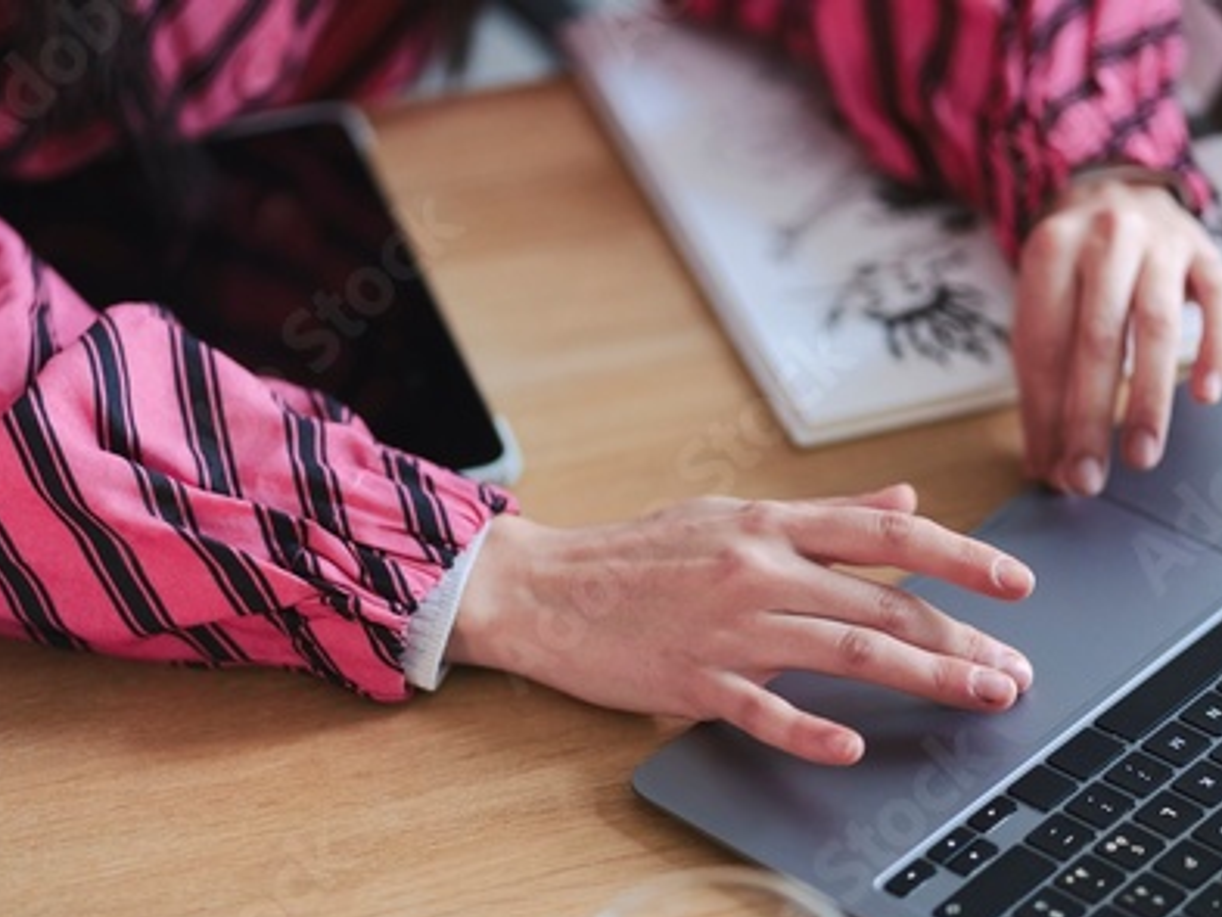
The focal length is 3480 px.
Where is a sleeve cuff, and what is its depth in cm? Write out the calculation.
Position in the image: (436, 623)
Edges: (411, 685), (486, 526)
Apparent span = √((486 - 411)² + (685 - 526)²) = 176 px
Actual span ≈ 5.4 cm
Distance = focal length × actual span / apparent span = 3480 × 5.4 / 176 = 106.8 cm
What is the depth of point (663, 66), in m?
1.388
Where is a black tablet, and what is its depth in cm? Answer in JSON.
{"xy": [275, 268], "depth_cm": 124.7}
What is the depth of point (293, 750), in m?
1.067
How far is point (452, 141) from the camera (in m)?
1.368
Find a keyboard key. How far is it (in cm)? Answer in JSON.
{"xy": [1198, 663], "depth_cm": 107.1}
